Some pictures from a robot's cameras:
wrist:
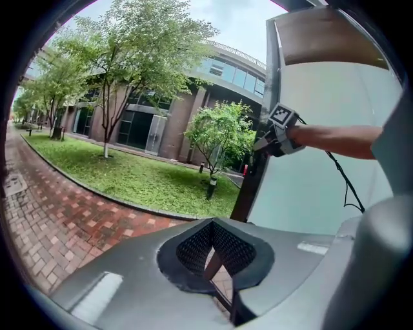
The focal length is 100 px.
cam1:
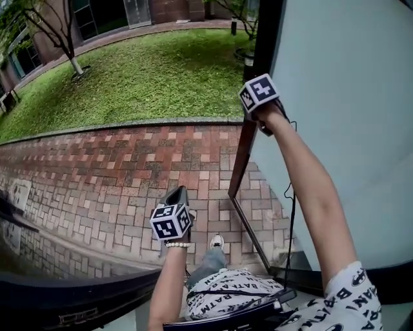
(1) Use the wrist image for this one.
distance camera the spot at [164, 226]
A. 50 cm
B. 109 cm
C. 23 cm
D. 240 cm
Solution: B
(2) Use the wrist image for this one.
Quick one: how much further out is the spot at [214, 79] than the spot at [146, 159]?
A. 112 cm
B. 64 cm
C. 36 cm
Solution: A
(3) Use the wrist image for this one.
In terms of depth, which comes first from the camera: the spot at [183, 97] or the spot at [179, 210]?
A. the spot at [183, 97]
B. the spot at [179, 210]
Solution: B
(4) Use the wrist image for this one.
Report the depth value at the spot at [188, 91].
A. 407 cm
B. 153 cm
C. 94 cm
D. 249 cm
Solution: D
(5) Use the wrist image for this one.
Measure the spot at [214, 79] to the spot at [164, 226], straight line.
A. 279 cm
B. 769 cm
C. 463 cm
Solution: B
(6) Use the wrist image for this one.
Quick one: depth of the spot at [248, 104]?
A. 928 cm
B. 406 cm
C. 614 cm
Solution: C
